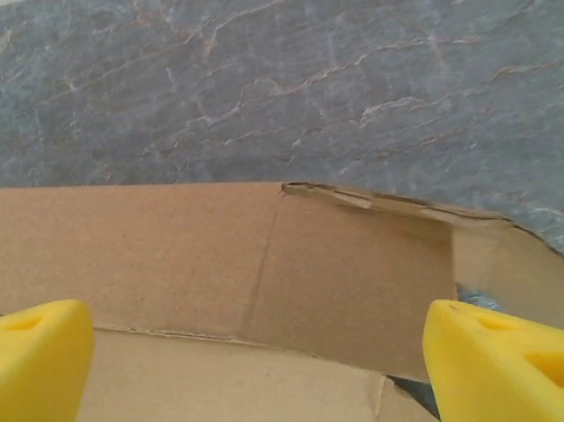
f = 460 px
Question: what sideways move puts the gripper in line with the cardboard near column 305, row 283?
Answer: 13 mm to the right

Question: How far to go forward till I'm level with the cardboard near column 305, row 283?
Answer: About 31 mm

